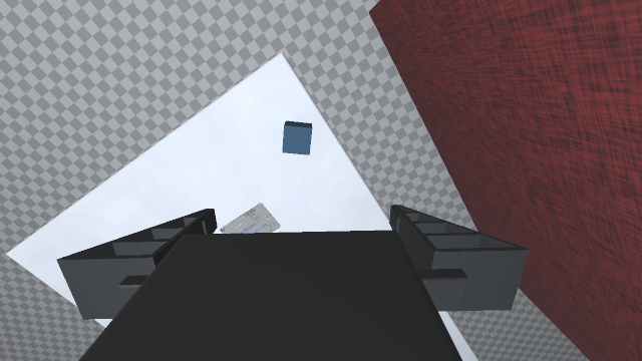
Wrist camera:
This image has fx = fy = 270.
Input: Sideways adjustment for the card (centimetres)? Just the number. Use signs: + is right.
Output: -9.7
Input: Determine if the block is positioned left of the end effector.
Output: yep
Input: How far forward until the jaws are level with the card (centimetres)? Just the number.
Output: 25.3
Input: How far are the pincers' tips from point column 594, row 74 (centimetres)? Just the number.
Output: 42.6
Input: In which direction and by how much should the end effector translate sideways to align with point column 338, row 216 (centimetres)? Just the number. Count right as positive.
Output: 4.2
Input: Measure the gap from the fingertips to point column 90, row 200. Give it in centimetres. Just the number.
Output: 43.2
